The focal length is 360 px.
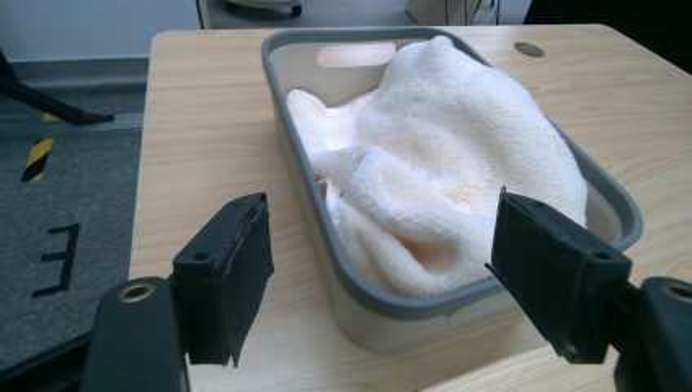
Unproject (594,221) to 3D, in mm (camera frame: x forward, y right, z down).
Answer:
(234, 165, 17)

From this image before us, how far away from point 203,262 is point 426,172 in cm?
20.0

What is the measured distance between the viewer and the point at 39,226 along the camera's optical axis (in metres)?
0.900

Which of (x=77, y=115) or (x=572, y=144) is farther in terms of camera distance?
(x=77, y=115)

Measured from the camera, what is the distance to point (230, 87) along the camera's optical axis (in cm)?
40.0

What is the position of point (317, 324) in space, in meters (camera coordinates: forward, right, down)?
(0.238, -0.019, 0.086)

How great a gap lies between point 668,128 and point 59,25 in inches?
65.69

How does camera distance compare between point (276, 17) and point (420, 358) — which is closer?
point (420, 358)

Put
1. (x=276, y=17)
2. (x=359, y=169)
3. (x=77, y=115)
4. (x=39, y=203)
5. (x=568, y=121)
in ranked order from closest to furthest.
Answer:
(x=359, y=169)
(x=568, y=121)
(x=39, y=203)
(x=77, y=115)
(x=276, y=17)

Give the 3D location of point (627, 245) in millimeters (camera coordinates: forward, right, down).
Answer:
(207, 166, 29)

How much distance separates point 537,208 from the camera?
89mm

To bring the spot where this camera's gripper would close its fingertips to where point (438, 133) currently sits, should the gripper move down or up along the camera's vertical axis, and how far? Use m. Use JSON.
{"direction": "up", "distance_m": 0.052}

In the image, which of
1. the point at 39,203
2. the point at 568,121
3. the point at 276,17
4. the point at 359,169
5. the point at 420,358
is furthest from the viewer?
the point at 276,17

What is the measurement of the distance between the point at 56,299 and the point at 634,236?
3.367 ft

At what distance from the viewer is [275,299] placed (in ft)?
0.807

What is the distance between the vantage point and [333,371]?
220mm

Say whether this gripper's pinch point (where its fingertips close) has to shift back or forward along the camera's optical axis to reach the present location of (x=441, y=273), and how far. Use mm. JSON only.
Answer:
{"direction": "forward", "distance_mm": 59}

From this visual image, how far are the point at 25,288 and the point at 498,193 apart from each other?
3.347 ft

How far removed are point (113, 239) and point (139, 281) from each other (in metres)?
1.011

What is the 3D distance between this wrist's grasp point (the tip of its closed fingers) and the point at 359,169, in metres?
0.087

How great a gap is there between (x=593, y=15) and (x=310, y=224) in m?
1.353

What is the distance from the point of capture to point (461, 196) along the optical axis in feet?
0.759

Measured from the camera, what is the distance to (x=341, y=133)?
331 millimetres

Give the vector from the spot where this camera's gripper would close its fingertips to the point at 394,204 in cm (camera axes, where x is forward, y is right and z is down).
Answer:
(7.2, 1.5, -0.3)

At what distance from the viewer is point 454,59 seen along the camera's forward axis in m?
0.264

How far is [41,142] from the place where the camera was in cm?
108.9

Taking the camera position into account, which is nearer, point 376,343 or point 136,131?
point 376,343
